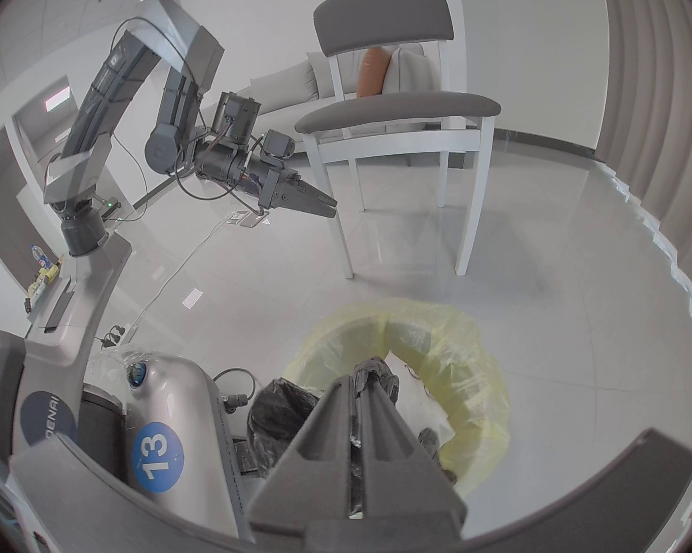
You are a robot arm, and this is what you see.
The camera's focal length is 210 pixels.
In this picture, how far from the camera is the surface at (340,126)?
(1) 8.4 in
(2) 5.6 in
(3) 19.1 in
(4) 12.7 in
4

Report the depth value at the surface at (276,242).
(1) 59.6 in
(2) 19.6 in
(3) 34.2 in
3

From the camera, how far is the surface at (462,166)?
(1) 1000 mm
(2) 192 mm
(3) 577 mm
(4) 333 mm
1

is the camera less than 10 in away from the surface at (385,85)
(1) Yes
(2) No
2

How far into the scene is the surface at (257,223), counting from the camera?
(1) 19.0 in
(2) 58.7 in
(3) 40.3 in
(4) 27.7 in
3

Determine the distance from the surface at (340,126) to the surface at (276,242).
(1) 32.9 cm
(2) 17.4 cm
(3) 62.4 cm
3

